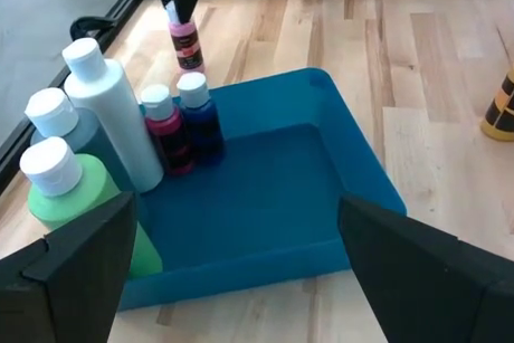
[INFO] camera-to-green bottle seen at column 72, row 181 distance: 20.5 centimetres
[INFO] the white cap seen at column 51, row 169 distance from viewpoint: 19.1 centimetres
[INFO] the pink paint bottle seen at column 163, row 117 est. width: 3.2 centimetres
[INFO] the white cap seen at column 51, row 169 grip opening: 2.5 centimetres
